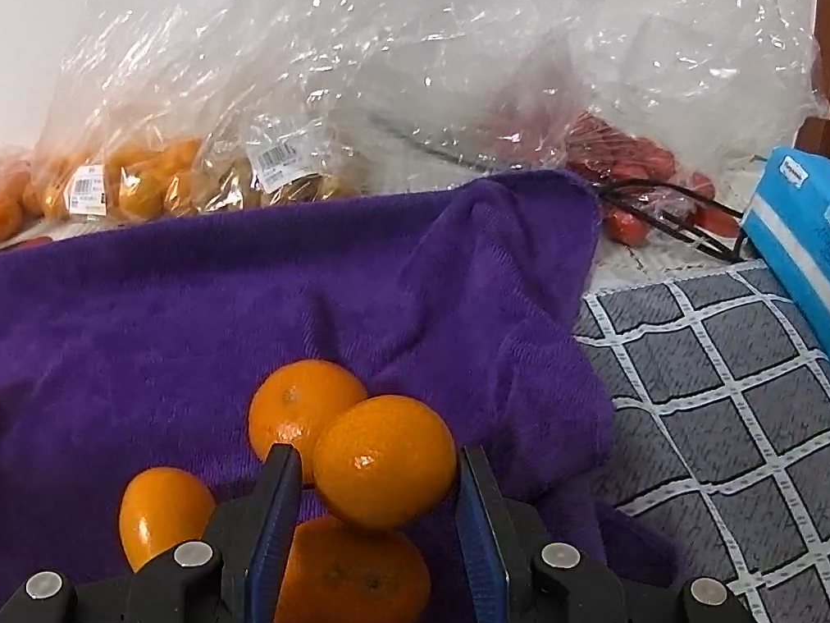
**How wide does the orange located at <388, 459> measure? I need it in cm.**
3.2

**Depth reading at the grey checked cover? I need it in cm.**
17.9

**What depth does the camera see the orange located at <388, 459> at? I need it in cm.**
10.2

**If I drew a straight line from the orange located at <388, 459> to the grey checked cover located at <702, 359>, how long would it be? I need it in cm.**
15.5

